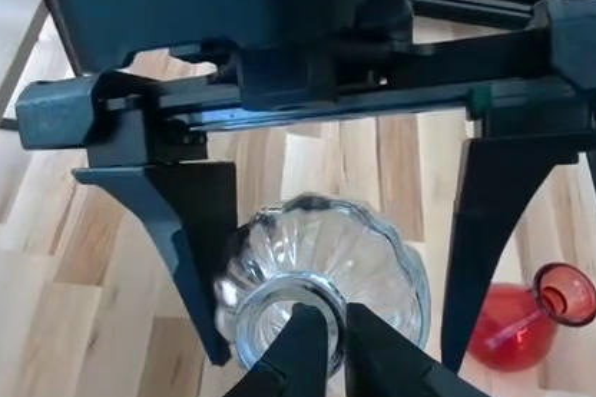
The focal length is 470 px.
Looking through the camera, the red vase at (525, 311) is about 32.3 centimeters away.
